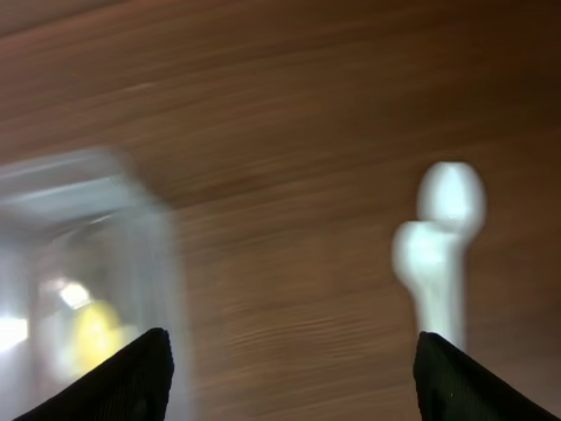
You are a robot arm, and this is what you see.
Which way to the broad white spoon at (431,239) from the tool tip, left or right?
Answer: right
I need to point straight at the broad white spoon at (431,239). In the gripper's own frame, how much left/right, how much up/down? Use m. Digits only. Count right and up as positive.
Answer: (0.108, -0.073)
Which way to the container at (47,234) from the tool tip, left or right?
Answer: left
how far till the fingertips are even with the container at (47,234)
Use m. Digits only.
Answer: 0.210
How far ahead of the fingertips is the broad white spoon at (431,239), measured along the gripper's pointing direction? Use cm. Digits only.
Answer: 18.9
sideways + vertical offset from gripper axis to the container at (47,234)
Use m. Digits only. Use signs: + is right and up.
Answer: (-0.210, -0.082)
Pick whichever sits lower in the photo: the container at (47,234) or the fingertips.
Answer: the fingertips
